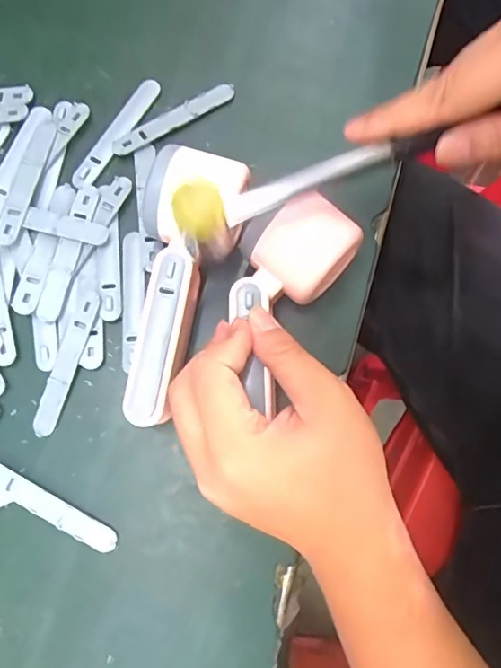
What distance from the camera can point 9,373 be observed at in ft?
1.079

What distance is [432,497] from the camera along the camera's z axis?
1.737ft

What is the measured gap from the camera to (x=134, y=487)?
12.46 inches

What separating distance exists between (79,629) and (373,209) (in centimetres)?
32.2

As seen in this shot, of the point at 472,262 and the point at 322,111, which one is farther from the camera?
the point at 472,262

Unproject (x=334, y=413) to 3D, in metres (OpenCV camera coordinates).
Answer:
(0.041, 0.039, 0.250)

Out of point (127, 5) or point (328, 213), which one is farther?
point (127, 5)

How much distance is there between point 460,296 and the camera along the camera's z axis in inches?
16.97

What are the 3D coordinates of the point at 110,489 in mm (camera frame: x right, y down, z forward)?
(-86, 96, 316)

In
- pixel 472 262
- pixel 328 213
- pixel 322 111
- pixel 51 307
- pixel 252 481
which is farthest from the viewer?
pixel 472 262

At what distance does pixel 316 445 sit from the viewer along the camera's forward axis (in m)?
0.245

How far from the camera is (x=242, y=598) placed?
305mm

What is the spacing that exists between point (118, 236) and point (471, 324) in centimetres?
29.0

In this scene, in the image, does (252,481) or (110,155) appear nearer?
(252,481)

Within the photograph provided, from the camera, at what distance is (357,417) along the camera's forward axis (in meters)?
0.257

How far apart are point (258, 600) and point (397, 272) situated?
29.1 centimetres

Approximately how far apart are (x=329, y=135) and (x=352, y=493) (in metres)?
0.252

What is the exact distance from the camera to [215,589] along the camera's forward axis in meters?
0.303

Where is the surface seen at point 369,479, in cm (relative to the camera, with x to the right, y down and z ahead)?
(5.9, 7.2, 25.4)

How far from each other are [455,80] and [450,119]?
0.054ft

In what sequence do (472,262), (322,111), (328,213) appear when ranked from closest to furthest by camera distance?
(328,213) < (322,111) < (472,262)

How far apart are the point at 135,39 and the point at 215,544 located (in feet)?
1.154

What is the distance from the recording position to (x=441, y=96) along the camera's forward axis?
0.237m
